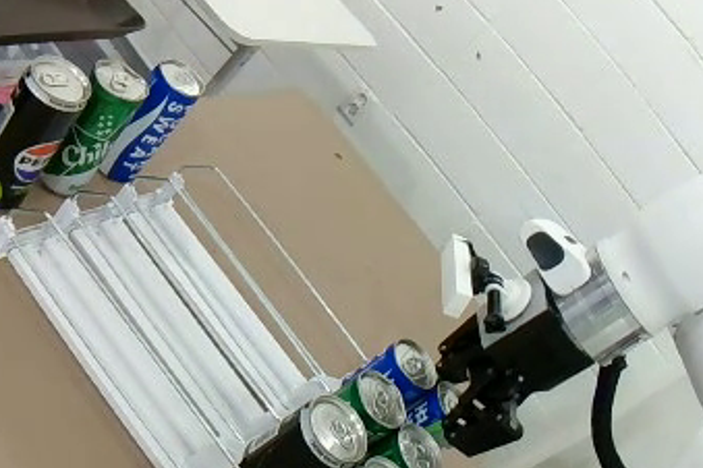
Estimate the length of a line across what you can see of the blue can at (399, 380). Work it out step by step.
Actual size ≈ 4.8 cm
Endpoints: (380, 355), (414, 399)
Size in pixels = √((414 − 380)² + (399 − 355)²) = 56 px
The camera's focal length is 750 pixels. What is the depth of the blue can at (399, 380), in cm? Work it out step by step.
Depth = focal length × actual size / size in pixels = 750 × 4.8 / 56 = 64.3 cm
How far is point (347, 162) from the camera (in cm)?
110.9
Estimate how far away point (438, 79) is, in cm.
199.1
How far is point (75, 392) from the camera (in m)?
0.571
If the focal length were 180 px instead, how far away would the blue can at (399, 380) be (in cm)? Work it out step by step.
Depth = focal length × actual size / size in pixels = 180 × 4.8 / 56 = 15.4 cm
